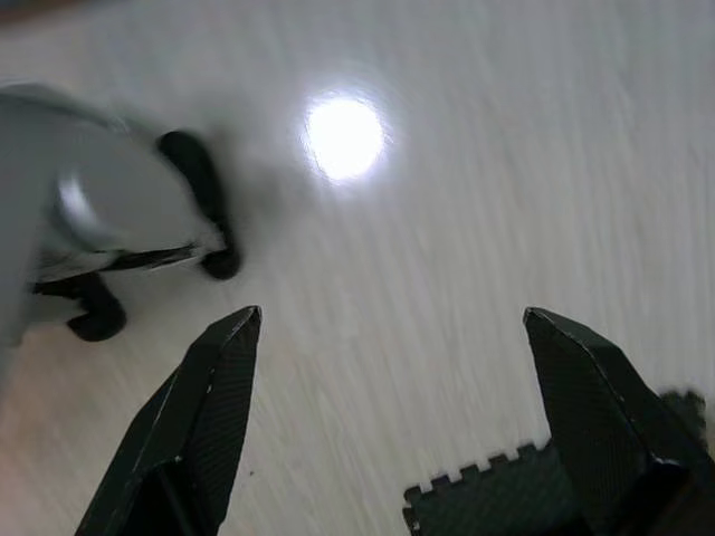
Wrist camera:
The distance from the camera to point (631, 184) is 613 millimetres.
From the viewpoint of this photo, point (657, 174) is 612 millimetres away.
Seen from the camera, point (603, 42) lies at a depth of 566 millimetres.
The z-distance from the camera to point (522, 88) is 571 millimetres.
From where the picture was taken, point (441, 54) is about 553 millimetres away.
